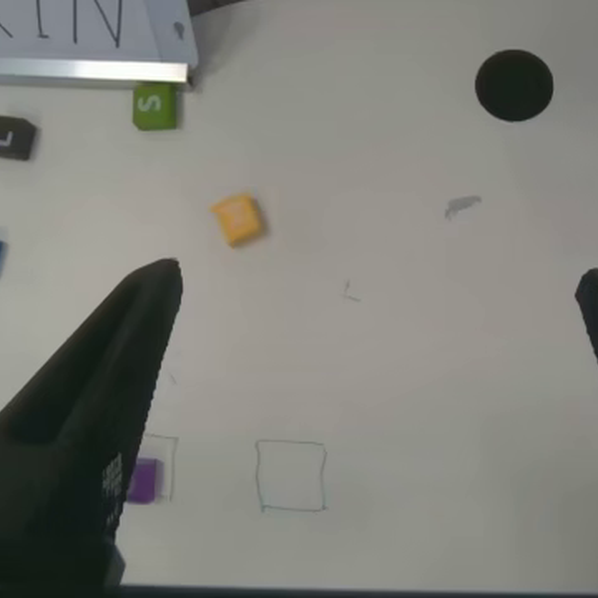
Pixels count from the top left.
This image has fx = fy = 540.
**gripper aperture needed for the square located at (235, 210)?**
1.2 in

